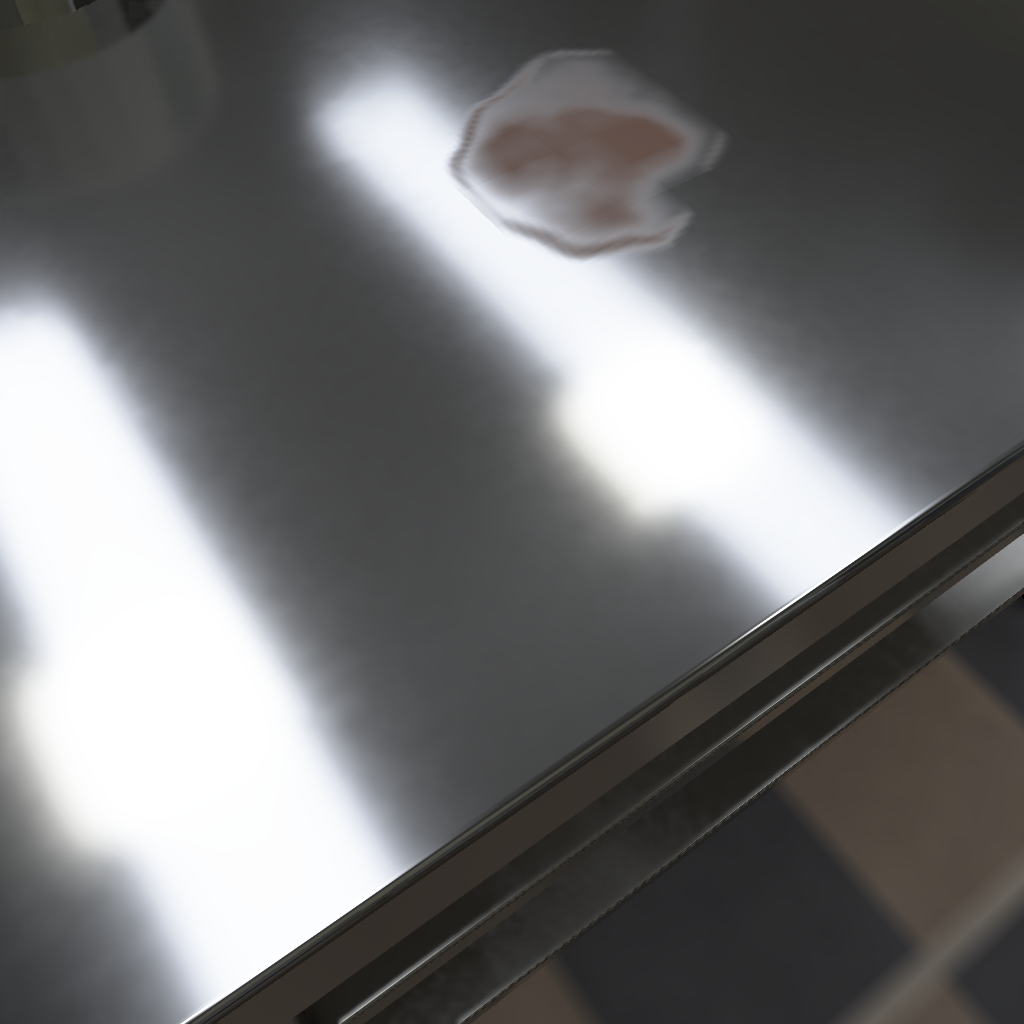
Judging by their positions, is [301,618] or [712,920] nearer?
[301,618]

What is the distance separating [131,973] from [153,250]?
18.7cm

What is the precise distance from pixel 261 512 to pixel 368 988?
329mm

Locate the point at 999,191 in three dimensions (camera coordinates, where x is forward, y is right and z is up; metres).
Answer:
(0.281, 0.148, 0.097)

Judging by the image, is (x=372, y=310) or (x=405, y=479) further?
(x=372, y=310)

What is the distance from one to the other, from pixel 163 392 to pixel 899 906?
0.989m

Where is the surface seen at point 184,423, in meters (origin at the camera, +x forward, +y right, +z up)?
(0.225, -0.079, 0.021)

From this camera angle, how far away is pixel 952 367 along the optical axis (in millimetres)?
239

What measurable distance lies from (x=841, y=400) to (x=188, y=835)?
17.7 cm

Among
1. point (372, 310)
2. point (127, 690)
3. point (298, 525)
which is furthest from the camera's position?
point (372, 310)

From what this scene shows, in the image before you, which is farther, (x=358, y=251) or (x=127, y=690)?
(x=358, y=251)

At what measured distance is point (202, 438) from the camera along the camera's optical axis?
22.2cm

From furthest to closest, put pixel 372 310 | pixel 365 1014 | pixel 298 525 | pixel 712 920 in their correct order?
pixel 712 920 > pixel 365 1014 > pixel 372 310 > pixel 298 525

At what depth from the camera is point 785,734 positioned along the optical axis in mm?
848

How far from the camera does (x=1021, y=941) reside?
3.118 feet

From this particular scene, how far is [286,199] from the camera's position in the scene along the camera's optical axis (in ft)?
0.898

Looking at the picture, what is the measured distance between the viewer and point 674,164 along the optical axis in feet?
0.940

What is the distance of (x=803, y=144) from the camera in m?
0.293

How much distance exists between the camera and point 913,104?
30.7cm

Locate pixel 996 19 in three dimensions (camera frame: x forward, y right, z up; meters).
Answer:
(0.339, 0.177, 0.180)

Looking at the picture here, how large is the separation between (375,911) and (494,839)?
2.7 cm

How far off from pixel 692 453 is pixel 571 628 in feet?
0.184

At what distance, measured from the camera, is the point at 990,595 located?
3.065 feet
